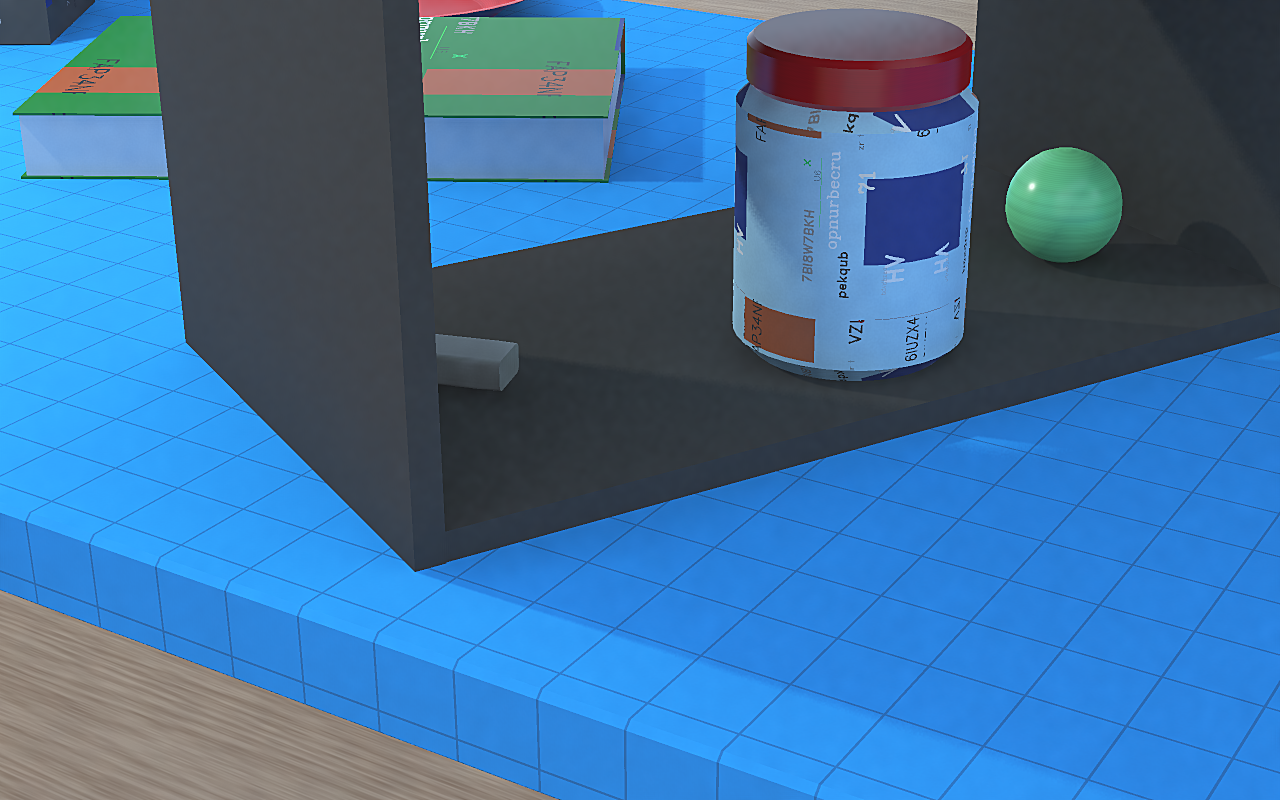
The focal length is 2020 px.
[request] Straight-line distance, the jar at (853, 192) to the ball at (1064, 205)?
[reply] Close to 129 mm.
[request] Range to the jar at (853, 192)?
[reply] About 584 mm from the camera.
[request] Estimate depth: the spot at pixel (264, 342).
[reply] I'd say 596 mm.
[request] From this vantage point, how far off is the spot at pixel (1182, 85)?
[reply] 704 mm, roughly.
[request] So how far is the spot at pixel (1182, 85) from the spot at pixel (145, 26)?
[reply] Just about 489 mm.
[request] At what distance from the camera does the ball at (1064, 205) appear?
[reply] It's about 683 mm away.
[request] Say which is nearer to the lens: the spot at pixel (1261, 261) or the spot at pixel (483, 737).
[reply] The spot at pixel (483, 737), I think.
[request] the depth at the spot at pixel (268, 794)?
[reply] Around 1975 mm.
